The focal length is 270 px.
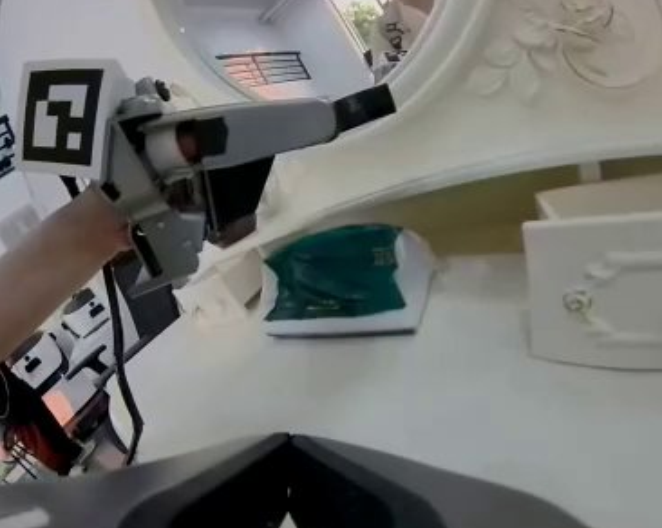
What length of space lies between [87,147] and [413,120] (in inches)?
12.16

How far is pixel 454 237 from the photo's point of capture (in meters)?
0.302

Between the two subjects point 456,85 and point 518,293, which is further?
point 456,85

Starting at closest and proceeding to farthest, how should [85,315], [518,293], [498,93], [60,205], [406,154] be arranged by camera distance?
1. [518,293]
2. [498,93]
3. [406,154]
4. [60,205]
5. [85,315]

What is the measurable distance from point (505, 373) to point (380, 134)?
0.950 ft

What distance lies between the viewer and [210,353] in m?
0.323

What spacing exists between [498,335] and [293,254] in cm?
19.7

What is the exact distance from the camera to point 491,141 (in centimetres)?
27.2

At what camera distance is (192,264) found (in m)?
0.173

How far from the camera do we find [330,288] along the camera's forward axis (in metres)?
0.238

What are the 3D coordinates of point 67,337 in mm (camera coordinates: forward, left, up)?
(1723, 2347, -591)

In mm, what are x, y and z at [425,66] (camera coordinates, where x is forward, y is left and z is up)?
(254, -101, 205)

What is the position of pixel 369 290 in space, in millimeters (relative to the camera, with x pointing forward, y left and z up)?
(210, -30, -20)

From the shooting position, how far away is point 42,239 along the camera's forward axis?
131 millimetres

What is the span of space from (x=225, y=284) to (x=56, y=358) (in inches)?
111.20

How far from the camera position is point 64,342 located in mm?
1715

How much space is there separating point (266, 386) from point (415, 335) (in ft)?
0.435

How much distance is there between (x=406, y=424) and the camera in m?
0.138

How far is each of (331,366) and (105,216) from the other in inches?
8.04

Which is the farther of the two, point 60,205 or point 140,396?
point 60,205

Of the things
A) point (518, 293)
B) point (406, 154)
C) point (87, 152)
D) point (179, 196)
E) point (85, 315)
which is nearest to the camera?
point (87, 152)

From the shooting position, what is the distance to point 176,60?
1.289 feet

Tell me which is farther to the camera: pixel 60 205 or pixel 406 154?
pixel 60 205
